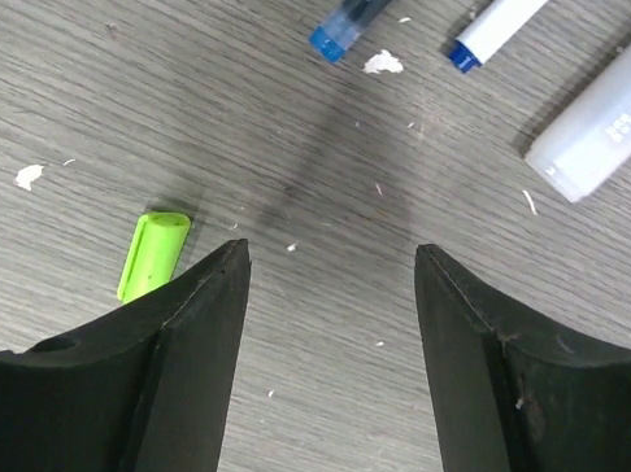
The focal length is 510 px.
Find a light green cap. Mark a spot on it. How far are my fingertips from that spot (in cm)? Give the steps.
Where the fingertips would meet: at (330, 253), depth ≈ 14.9 cm
Light green cap: at (153, 254), depth ≈ 15.0 cm
Forward = object depth - fingertip depth = 15.0 - 14.9 = 0.1 cm
Right of the fingertips ≈ -5.2 cm
Down from the fingertips ≈ 0.1 cm
Straight-line distance = √(forward² + right² + down²) = √(0.1² + (-5.2)² + 0.1²) = 5.2 cm
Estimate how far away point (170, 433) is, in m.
0.08
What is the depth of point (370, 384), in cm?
18.6
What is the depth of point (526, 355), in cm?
6.7
